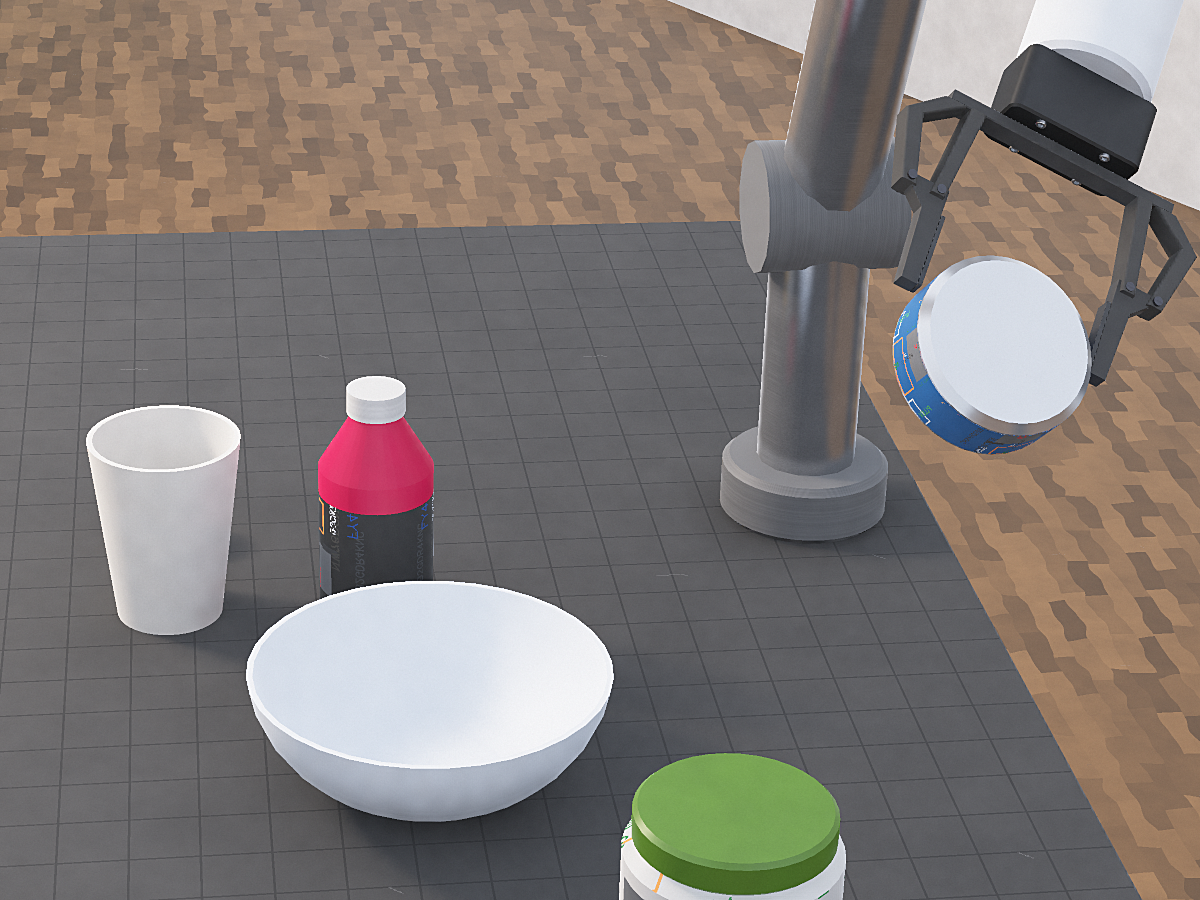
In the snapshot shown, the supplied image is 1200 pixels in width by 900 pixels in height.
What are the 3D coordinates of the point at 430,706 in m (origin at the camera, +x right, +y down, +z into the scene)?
(-0.085, 0.129, 1.399)

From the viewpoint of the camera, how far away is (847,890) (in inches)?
50.43

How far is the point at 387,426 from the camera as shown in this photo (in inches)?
55.72

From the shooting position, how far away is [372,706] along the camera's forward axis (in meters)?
1.392

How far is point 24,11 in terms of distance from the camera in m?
4.678

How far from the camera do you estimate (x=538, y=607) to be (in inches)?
54.84

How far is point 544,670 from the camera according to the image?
1.389 meters

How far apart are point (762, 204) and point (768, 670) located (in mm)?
256

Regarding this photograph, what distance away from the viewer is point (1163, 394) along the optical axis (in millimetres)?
3440

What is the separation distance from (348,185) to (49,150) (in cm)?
45.9

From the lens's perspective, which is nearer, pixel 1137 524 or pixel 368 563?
pixel 368 563

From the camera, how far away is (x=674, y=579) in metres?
1.543

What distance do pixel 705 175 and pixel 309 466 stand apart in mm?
2484

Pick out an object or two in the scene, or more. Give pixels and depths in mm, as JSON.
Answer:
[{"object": "can", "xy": [991, 355], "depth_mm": 1221}, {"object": "cup", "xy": [166, 512], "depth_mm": 1427}]

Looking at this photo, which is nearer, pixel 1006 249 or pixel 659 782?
pixel 659 782

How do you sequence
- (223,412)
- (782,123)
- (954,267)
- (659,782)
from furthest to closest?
(782,123) > (223,412) > (954,267) > (659,782)

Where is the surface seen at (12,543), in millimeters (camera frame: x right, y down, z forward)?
(-328, 52, 1555)

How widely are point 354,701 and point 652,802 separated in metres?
0.319
